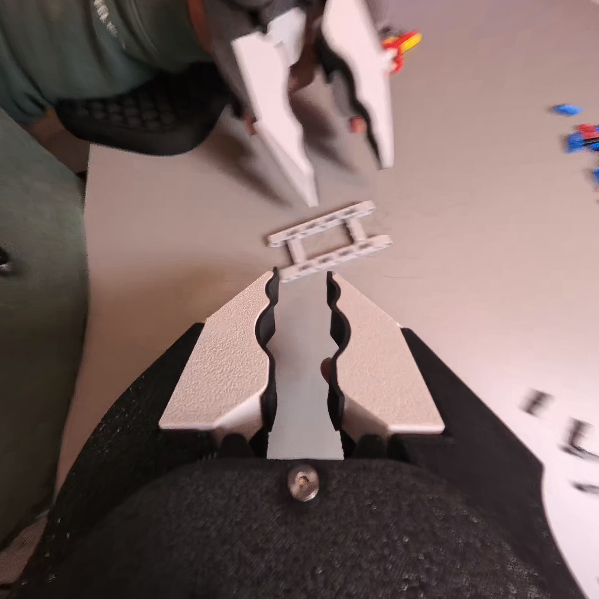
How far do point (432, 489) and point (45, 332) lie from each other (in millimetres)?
251

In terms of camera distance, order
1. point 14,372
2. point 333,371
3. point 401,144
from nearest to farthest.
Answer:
point 333,371 < point 14,372 < point 401,144

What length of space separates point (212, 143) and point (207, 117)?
0.074ft

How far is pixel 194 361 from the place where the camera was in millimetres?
80

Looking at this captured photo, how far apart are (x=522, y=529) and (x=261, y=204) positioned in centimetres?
23.3

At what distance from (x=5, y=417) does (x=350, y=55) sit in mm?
309

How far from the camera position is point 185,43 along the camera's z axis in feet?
0.72

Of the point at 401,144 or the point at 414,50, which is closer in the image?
the point at 401,144

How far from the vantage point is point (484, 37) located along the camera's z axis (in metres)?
0.25

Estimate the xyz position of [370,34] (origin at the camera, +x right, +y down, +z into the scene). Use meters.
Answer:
(0.044, -0.162, 0.159)

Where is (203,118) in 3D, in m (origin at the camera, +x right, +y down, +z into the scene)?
(-0.091, -0.173, 0.252)

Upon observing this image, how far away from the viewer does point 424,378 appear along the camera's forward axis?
0.07 m

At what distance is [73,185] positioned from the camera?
0.25 m

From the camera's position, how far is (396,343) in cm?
8.6

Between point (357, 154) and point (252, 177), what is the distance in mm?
96

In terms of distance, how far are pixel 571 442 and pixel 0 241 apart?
38.3 cm

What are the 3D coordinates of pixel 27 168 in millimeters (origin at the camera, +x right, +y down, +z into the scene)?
(-214, -104, 213)

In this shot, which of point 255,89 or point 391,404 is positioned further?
point 255,89

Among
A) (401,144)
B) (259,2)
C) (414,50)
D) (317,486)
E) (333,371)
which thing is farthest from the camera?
(414,50)

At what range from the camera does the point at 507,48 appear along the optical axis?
9.41 inches

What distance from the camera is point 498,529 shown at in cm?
4.4

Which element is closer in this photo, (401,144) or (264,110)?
(264,110)

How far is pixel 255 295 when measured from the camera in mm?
111
